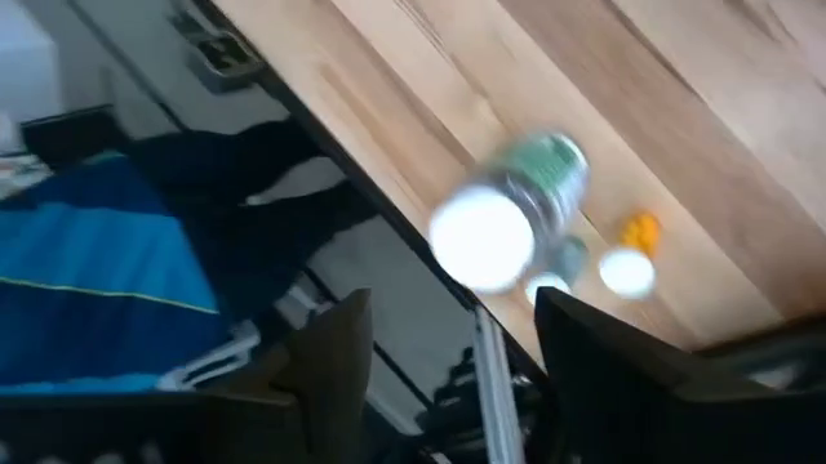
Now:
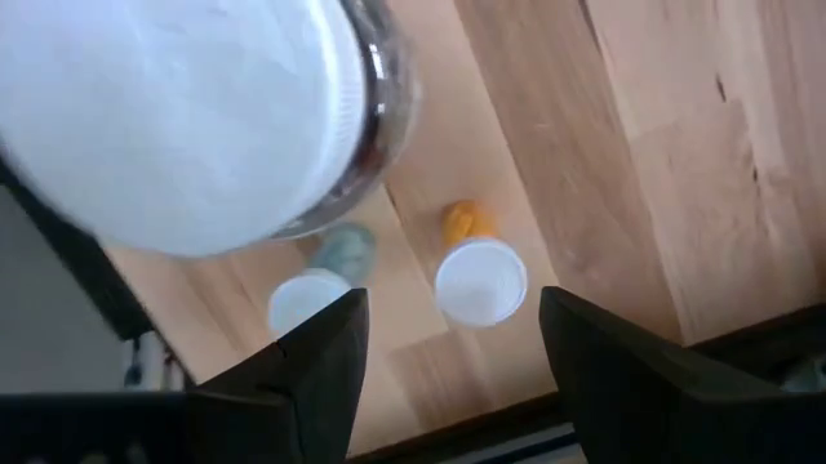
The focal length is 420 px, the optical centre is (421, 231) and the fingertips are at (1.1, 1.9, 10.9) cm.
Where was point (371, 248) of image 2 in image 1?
[583, 249]
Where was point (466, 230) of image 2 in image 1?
[635, 234]
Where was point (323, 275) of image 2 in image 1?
[548, 274]
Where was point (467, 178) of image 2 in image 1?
[633, 200]
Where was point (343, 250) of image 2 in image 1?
[565, 255]
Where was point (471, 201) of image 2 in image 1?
[639, 214]
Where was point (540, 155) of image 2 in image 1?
[679, 172]
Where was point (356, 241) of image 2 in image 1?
[572, 247]
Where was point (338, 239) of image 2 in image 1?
[562, 248]
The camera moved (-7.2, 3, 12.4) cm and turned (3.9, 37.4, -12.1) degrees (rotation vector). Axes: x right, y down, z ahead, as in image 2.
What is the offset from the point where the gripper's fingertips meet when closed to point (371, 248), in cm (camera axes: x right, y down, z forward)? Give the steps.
Same point in image 1: (583, 249)
Lens distortion: small
Corrected for the turn = (583, 249) rotated by (-3.9, -37.4, 12.1) degrees = (290, 281)
Disparity in x = 290 - 371 = -81 px
Pixels from centre = 290 - 421 = -131 px
Depth = (focal length * move right - pixels from centre * move ahead) / disparity = (420 * (-7.2) - (-131) * 12.4) / (-81) = (-3024 - (-1624.4)) / (-81) = -1399.6 / (-81) = 17.3 cm
Right of the camera = (x - centre x) * depth / focal length = (371 - 421) * 17.3 / 420 = -2.1 cm
Down from the camera = (y - centre y) * depth / focal length = (248 - 231) * 17.3 / 420 = 0.7 cm
Offset = (right, down, depth) - fingertips = (-2.1, 0.7, 17.3) - (1.1, 1.9, 10.9) = (-3.2, -1.2, 6.4) cm
Between the fingers? no
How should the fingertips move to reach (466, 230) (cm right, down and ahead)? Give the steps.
Same point in image 1: (635, 234)
Lens distortion: small
Corrected for the turn = (635, 234) rotated by (-3.9, -37.4, 12.1) degrees = (338, 275)
Disparity in x = 338 - 466 = -128 px
Pixels from centre = 338 - 421 = -83 px
Depth = (focal length * move right - pixels from centre * move ahead) / disparity = (420 * (-7.2) - (-83) * 12.4) / (-128) = (-3024 - (-1029.2)) / (-128) = -1994.8 / (-128) = 15.6 cm
Right of the camera = (x - centre x) * depth / focal length = (466 - 421) * 15.6 / 420 = 1.7 cm
Down from the camera = (y - centre y) * depth / focal length = (230 - 231) * 15.6 / 420 = 0.0 cm
Offset = (right, down, depth) - fingertips = (1.7, 0.0, 15.6) - (1.1, 1.9, 10.9) = (0.6, -1.9, 4.7) cm
Between the fingers? no
